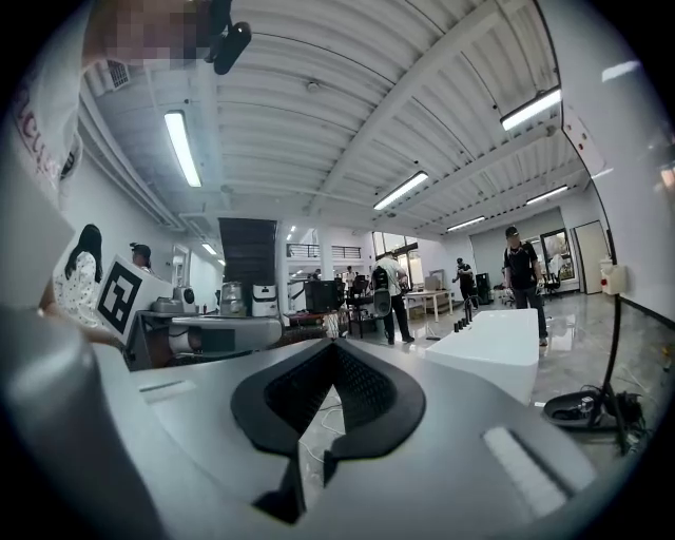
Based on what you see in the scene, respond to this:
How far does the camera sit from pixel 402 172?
2.28 metres

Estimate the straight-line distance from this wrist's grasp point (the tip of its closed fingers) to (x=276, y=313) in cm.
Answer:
354.2

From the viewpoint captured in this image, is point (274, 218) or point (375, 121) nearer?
point (375, 121)

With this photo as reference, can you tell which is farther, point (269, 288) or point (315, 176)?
point (269, 288)

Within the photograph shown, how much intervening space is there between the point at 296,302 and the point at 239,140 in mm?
2921

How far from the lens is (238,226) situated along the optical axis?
322.6 centimetres

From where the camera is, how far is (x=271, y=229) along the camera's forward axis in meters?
3.64

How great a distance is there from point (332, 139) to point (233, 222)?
2.71 metres

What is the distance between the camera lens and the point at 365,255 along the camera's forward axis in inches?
208.85

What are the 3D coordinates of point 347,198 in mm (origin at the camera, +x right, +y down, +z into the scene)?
(175, -1272, 2802)

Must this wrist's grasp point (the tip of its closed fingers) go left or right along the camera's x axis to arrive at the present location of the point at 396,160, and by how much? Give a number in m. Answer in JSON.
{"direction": "right", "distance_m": 0.867}

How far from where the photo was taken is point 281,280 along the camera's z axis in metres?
3.32

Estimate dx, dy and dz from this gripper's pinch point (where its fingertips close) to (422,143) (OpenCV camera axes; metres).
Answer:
(1.138, -1.711, 1.559)

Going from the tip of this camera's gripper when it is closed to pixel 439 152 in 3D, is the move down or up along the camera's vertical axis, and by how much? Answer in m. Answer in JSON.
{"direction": "up", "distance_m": 1.714}

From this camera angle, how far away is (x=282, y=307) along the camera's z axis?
320.0cm

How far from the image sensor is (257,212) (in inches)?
110.43

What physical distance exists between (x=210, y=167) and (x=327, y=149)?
1663 millimetres

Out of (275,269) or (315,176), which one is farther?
(275,269)

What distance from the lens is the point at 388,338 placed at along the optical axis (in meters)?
2.56

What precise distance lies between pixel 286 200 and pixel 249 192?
0.72m

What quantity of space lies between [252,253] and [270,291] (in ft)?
3.34

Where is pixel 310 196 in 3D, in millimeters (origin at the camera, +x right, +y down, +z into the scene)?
(-526, -1358, 2876)

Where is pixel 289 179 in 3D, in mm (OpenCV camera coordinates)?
(-781, -1411, 2312)

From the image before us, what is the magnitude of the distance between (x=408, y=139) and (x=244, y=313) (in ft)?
14.19

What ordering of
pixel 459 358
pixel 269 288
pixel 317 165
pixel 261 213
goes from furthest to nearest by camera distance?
pixel 269 288 > pixel 261 213 > pixel 317 165 > pixel 459 358

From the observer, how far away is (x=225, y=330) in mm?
104

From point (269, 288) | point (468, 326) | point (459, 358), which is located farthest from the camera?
point (269, 288)
